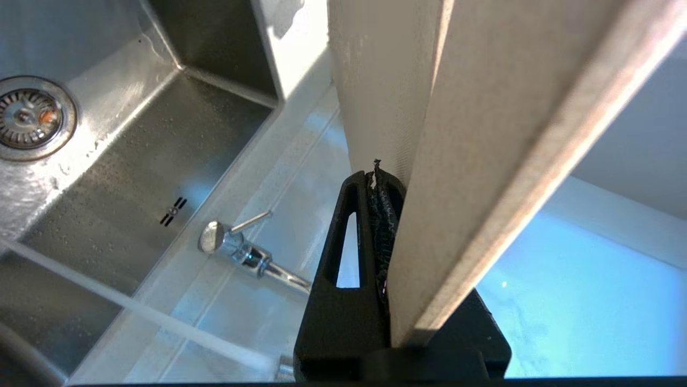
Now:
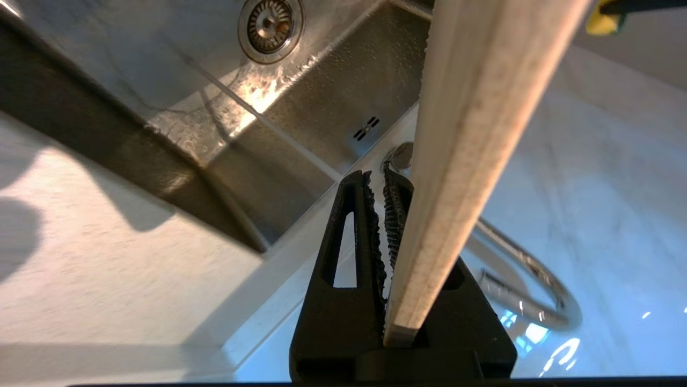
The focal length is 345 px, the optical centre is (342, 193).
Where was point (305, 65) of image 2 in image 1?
[92, 152]
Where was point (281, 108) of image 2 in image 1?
[70, 204]
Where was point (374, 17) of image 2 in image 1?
[170, 90]
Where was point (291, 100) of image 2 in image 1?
[81, 192]
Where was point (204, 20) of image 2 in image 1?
out of view
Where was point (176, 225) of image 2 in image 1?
out of view
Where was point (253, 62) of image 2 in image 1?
[9, 162]
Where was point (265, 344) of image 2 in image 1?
out of view
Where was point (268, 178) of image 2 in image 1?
[59, 291]
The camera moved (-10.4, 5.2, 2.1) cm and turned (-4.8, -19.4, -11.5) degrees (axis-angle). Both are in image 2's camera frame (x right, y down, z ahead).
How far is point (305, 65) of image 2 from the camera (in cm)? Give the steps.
In image 1: (92, 152)
Lens distortion: small
Without the rotation = (92, 152) rotated by (4.8, 19.4, 11.5) degrees = (250, 99)
Shift in x = 250 - 305 = -55 px
Pixels from centre = 250 - 342 = -92 px
Depth = (focal length × move right - pixels from centre × move ahead) / shift = (345 × (-10.4) - (-92) × 2.1) / (-55) = (-3588 - (-193.2)) / (-55) = -3394.8 / (-55) = 61.7 cm
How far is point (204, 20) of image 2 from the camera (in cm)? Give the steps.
In image 1: out of view, so can't triangulate
Depth by eye ≈ 45.2 cm
